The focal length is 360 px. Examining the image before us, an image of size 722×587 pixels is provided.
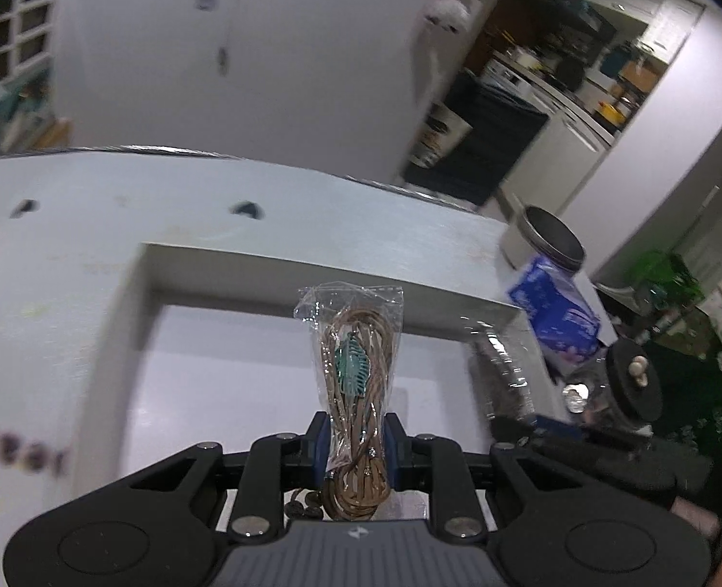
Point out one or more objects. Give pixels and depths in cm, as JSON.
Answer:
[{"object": "tan bag", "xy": [356, 371], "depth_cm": 14.8}, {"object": "white tray", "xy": [242, 366], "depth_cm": 23.6}, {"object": "table", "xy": [59, 284], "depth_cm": 22.0}]

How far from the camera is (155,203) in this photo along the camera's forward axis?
0.308 m

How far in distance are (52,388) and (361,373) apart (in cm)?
21.6

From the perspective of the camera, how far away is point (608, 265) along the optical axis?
1.387m

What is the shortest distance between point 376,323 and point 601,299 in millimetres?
1647

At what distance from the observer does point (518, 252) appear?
42.1 cm

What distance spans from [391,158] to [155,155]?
2.710ft

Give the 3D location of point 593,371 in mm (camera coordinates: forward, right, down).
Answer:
(300, 233, 71)

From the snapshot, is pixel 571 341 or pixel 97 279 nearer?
pixel 97 279

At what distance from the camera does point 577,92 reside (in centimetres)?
202.5

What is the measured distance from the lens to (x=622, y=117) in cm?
130.8

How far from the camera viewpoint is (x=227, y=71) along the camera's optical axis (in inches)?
30.66

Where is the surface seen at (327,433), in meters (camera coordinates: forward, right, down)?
(0.116, -0.012, 0.047)

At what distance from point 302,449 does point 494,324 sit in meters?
0.260

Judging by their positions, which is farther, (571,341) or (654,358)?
(654,358)

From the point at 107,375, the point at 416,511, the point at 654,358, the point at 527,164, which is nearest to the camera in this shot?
the point at 107,375

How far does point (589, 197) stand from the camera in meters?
1.489

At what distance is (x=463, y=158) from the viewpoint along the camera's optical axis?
111.8cm
